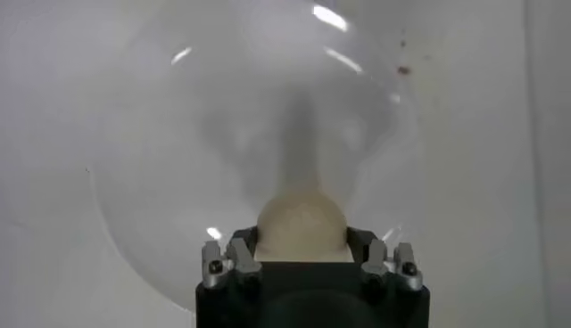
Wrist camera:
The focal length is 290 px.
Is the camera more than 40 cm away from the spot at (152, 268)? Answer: no
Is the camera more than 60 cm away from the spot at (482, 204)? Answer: no
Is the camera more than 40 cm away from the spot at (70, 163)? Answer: no
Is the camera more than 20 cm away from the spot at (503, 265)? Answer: yes
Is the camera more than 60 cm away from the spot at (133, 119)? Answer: no
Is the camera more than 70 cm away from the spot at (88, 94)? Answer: no
